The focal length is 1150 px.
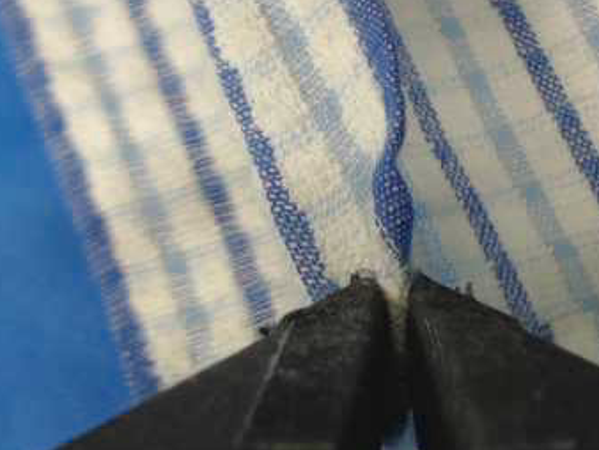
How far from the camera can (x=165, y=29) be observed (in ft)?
0.816

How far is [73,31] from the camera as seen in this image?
0.254 metres

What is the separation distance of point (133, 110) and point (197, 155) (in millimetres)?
18

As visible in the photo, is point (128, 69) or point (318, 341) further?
point (128, 69)

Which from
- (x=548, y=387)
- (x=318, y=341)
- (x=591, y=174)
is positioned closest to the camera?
(x=548, y=387)

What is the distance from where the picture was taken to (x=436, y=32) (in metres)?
0.237

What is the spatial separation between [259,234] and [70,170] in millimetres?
44

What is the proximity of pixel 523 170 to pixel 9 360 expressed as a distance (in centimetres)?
10.9

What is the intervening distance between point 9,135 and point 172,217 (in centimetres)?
4.4

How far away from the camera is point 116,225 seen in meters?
0.235

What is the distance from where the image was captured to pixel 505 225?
22.1cm

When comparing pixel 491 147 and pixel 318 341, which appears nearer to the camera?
pixel 318 341

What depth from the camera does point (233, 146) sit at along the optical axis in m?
0.235

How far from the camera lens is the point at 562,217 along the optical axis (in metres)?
0.219

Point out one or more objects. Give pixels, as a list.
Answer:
- cloth (367, 105)

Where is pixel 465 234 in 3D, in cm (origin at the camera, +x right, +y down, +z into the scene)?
(3.2, 0.2, 22.2)

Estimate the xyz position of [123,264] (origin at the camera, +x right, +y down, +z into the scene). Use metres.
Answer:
(-0.035, 0.008, 0.232)

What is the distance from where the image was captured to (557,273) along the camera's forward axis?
8.50 inches
